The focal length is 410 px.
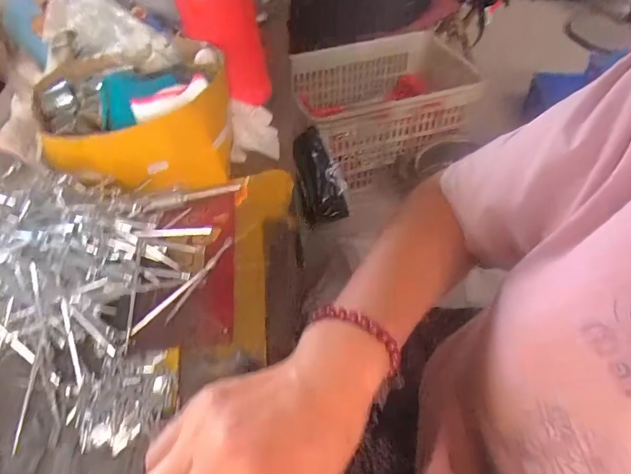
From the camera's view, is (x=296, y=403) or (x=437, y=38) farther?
(x=437, y=38)

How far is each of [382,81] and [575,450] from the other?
1.307m

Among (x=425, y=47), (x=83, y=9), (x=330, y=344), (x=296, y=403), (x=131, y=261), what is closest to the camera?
(x=296, y=403)

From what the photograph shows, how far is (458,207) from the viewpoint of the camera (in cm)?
32.4

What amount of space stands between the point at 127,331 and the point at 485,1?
1.572m

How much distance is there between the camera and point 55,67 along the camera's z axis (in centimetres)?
42.1

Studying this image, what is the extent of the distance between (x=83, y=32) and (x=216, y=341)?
0.343m

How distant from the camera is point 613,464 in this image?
20.5cm

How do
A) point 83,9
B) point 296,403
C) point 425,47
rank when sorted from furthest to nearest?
1. point 425,47
2. point 83,9
3. point 296,403

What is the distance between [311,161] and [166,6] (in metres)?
0.461

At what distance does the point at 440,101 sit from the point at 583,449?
1.026m

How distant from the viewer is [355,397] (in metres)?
0.236

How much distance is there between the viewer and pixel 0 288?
0.311 m

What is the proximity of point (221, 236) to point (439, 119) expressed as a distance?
0.905 metres

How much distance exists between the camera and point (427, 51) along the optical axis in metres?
1.438

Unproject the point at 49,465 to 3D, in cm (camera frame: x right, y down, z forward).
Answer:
(-17.6, 15.1, 27.0)

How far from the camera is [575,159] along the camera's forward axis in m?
0.242

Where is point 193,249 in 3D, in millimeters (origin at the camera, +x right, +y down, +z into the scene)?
(-110, 11, 367)

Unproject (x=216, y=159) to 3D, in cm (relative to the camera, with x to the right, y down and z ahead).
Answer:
(-9.5, -7.5, 39.5)

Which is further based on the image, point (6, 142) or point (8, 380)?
point (6, 142)

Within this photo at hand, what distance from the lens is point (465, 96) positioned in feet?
3.714

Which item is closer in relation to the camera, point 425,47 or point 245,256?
point 245,256

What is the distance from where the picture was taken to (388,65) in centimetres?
132.8
